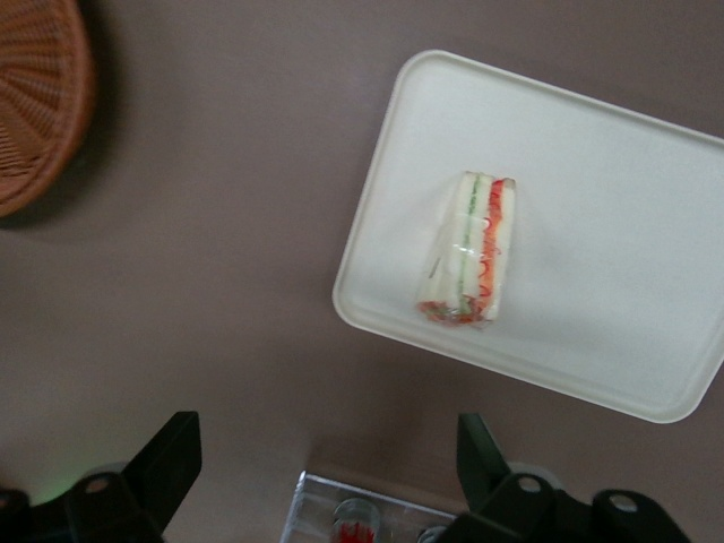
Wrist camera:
Which way is the round brown wicker basket at 46,70 from the fingertips, left or right, and how far?
Answer: 28.2 centimeters left.
Please estimate the fingertips' distance from the tray at 609,321.
Answer: 35.6 centimeters.
Along the tool's pointing axis, how far past the tip is the round brown wicker basket at 46,70?
Answer: 28.1 centimeters.
